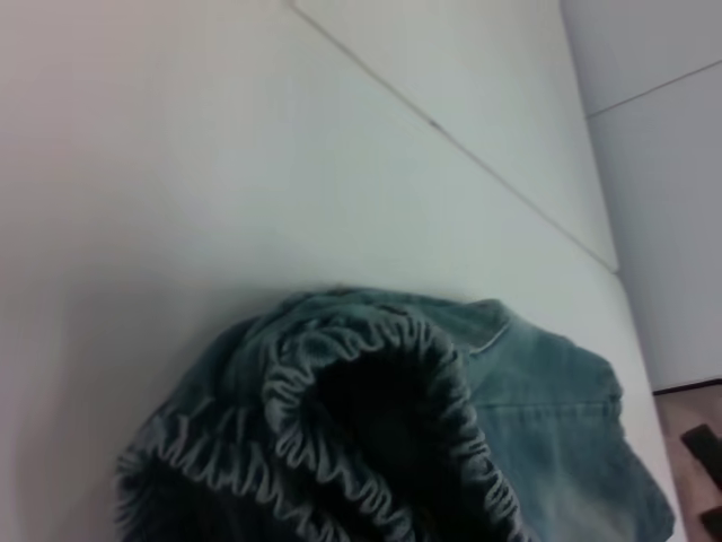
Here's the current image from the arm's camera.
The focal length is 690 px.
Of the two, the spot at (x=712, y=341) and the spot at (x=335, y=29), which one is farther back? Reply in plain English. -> From the camera's viewpoint, the farther of the spot at (x=712, y=341) and the spot at (x=335, y=29) is the spot at (x=712, y=341).
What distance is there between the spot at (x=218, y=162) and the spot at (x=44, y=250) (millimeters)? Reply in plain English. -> distance from the spot at (x=218, y=162) to the spot at (x=44, y=250) is roughly 96 mm
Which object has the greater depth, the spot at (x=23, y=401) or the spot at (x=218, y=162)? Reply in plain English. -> Given the spot at (x=23, y=401) and the spot at (x=218, y=162), the farther one from the lens is the spot at (x=218, y=162).
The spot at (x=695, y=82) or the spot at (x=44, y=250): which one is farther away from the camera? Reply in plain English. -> In terms of distance to the camera, between the spot at (x=695, y=82) and the spot at (x=44, y=250) the larger belongs to the spot at (x=695, y=82).
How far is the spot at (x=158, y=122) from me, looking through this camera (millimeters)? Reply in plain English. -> The spot at (x=158, y=122) sits 270 mm from the camera.
